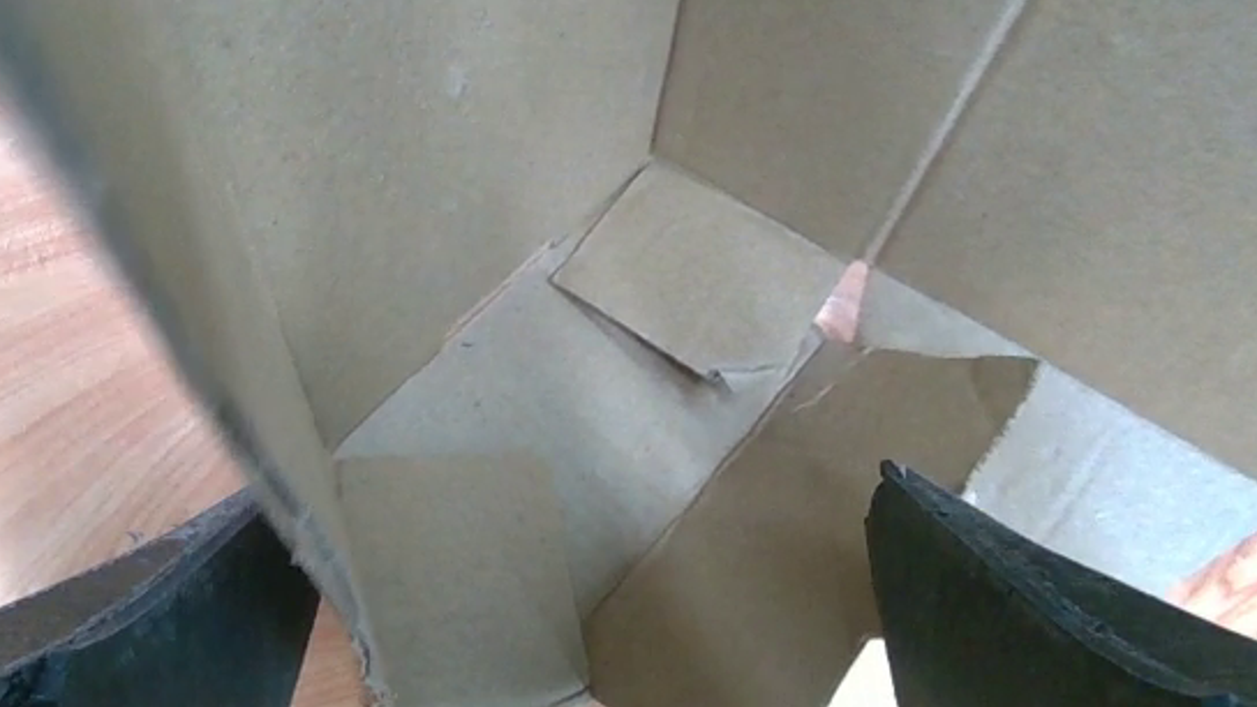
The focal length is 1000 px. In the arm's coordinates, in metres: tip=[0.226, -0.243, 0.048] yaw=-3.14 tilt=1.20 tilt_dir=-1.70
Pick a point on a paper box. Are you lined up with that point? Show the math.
Paper box: at (1017, 107)
Going straight down, the gripper lands at: (555, 509)
Error right in the picture ≈ 0.047 m
Error up in the picture ≈ 0.049 m
Picture right, in the arm's axes = (cos(yaw), sin(yaw)) = (cos(-3.14), sin(-3.14)) = (-1.000, -0.002)
Picture up, in the arm's axes = (-sin(yaw), cos(yaw)) = (0.002, -1.000)
Move = error right × picture right + error up × picture up = 0.047 × (-1.000, -0.002) + 0.049 × (0.002, -1.000) = (-0.047, -0.049) m
Goal = tip + move = (0.226, -0.243) + (-0.047, -0.049) = (0.179, -0.292) m
Length of the move = √((-0.047)² + (-0.049)²) = 0.068 m
Lined up (within 0.02 m)? 0.068 ≥ 0.02, so no
